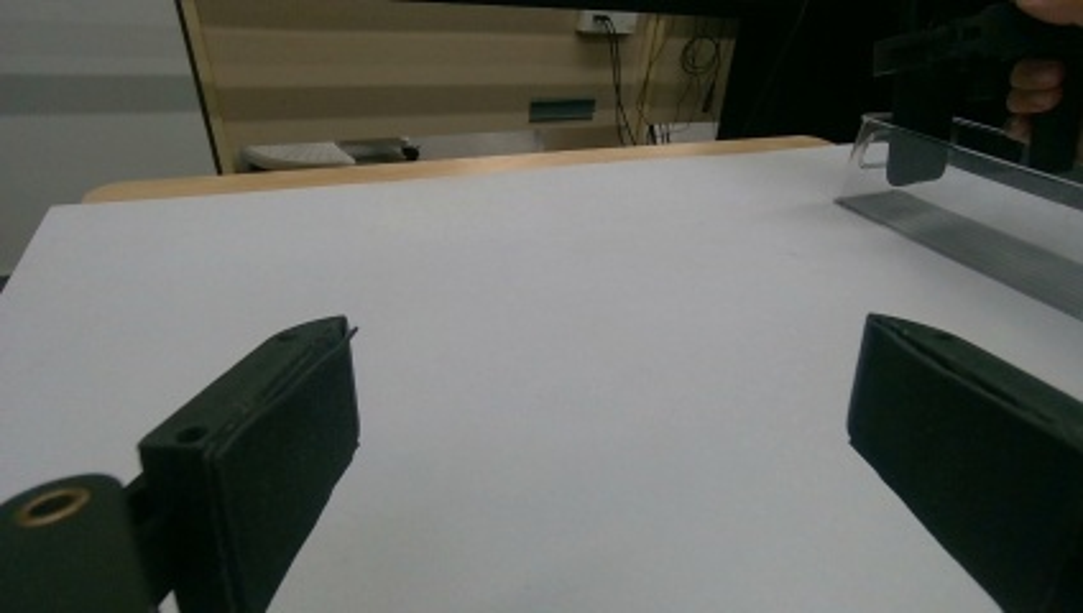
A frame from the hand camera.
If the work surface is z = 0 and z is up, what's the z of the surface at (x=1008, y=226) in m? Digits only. 0.036
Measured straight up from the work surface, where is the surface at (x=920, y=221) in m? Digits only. 0.016
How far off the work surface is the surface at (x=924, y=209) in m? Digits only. 0.025
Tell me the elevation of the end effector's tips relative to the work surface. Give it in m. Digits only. 0.096
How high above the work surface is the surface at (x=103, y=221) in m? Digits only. 0.000
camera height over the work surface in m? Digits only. 0.163
